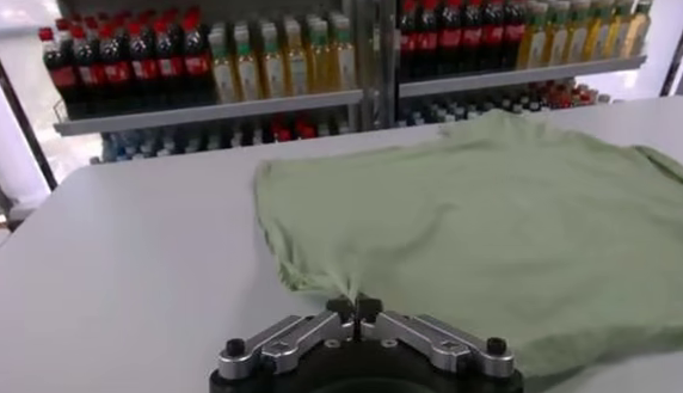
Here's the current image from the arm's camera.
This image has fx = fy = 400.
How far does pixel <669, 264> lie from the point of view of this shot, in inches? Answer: around 15.5 inches
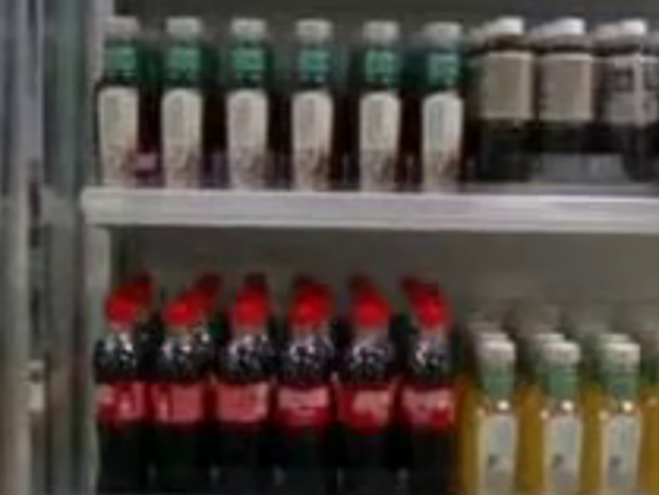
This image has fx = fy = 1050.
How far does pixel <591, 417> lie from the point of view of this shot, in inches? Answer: around 47.4 inches
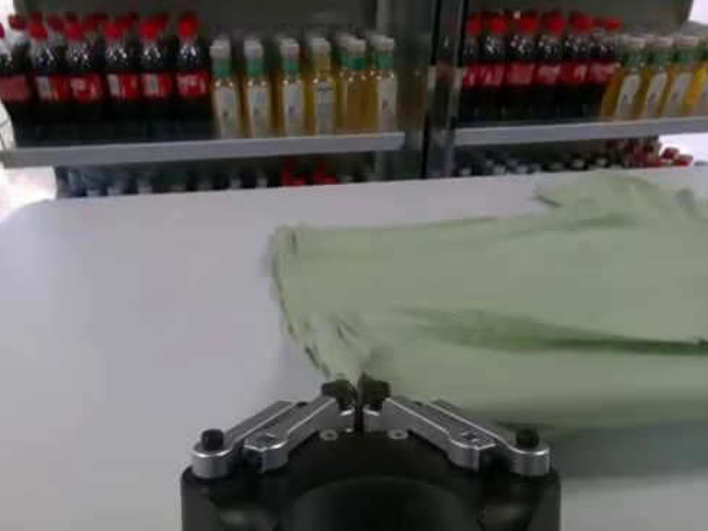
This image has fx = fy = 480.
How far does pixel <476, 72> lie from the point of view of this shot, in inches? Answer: around 44.4 inches
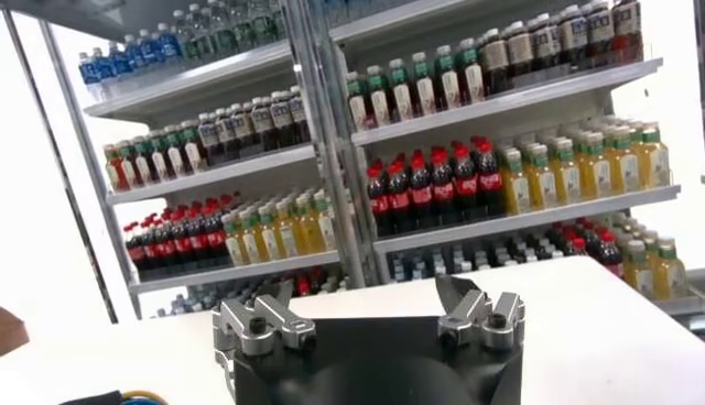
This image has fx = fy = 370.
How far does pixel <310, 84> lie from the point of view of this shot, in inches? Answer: around 41.6 inches
